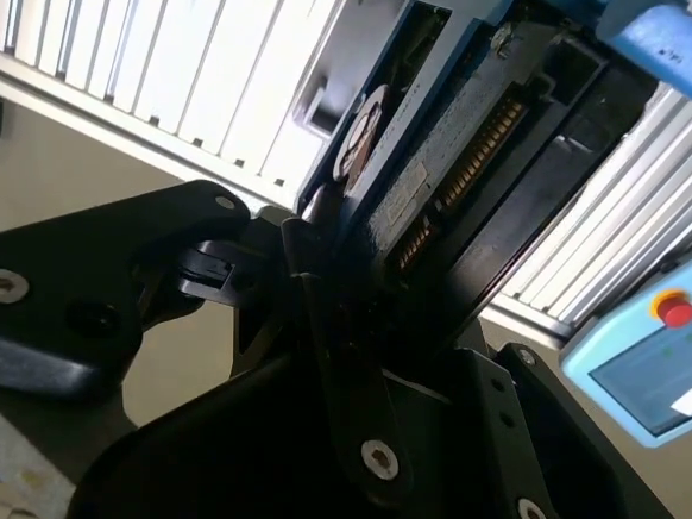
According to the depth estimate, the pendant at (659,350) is 49 cm from the camera.
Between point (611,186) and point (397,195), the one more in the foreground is point (397,195).
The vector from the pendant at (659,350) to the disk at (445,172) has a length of 52 cm.
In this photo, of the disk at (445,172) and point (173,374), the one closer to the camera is the disk at (445,172).
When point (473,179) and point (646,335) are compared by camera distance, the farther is point (646,335).
